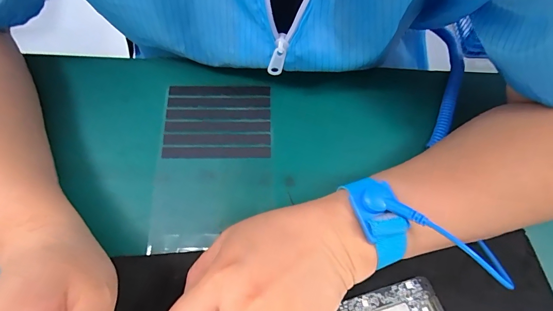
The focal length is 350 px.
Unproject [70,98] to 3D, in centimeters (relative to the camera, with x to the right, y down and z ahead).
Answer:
(-17.7, -4.9, 29.8)

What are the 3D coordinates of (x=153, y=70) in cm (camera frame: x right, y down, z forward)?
(-11.4, -7.9, 32.2)

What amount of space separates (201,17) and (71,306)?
20.9 cm

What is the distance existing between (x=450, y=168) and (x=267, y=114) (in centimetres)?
15.2

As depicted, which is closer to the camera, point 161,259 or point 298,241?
point 298,241

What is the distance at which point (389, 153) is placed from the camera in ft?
0.979

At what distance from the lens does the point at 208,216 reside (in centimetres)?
27.3

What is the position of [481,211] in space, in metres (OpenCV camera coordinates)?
(0.132, 0.036, 0.223)

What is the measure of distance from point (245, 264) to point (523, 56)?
0.218 m

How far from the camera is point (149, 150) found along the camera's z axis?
28.9cm

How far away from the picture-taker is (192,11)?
10.37 inches

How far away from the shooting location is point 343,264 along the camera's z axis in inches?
8.23

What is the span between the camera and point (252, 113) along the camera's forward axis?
0.308 metres

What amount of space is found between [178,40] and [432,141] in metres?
0.228

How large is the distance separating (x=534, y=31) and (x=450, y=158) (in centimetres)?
9.0

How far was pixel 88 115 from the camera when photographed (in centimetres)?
29.6

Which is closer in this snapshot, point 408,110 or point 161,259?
point 161,259

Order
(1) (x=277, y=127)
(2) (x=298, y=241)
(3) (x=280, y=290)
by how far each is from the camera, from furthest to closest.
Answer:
(1) (x=277, y=127), (2) (x=298, y=241), (3) (x=280, y=290)

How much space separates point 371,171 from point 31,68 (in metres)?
0.302

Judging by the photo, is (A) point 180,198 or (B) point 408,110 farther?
(B) point 408,110

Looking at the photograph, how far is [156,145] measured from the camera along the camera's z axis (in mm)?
291

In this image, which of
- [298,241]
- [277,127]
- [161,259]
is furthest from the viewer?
[277,127]

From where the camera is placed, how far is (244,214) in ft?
0.906
